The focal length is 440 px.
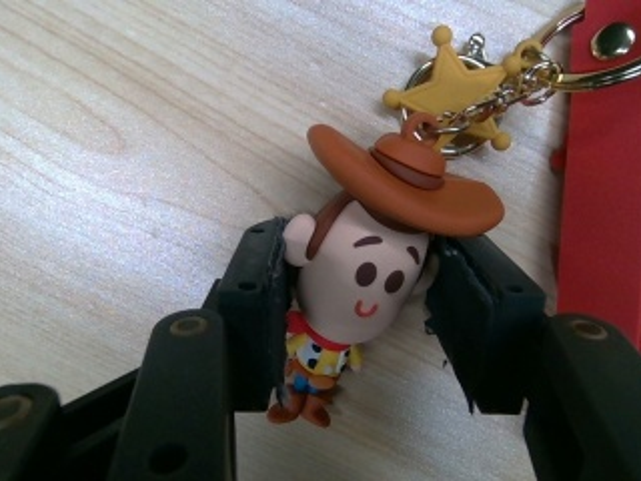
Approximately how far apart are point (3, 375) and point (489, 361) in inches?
4.71

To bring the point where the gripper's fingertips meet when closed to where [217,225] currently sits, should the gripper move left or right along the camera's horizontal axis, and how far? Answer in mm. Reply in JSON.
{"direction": "left", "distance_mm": 35}

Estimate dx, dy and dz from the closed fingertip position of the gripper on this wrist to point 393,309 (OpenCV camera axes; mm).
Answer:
(4, 7, -30)

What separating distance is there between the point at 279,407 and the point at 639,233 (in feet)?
0.277

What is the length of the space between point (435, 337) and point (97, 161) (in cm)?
9.5

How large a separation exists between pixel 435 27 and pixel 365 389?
0.298 ft

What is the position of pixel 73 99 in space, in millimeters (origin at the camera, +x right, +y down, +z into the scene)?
(-59, -34, 105)

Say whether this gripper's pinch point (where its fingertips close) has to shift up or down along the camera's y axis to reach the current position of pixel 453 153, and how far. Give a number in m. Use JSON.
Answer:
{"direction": "up", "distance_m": 0.027}

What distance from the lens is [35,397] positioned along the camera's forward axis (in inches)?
2.22

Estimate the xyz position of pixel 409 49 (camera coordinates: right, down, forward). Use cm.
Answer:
(2.1, -4.5, 10.2)

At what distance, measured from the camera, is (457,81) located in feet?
0.262

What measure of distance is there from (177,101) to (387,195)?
0.061 metres

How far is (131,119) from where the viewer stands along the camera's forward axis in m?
0.105

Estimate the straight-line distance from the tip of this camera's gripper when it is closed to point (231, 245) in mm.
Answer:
32

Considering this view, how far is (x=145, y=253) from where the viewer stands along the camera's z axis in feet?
0.357

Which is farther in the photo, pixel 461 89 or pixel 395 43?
pixel 395 43

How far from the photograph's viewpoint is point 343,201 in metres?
0.082

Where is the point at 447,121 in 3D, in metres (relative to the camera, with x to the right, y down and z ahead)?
(0.024, -0.022, 0.081)

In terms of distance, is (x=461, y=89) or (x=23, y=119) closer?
(x=461, y=89)

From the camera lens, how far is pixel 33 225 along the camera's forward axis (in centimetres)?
10.8

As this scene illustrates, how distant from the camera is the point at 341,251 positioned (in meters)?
0.078

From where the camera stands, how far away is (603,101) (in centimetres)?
9.4

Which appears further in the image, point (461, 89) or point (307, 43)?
point (307, 43)

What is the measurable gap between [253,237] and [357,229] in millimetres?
21

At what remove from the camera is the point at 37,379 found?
11.4 cm
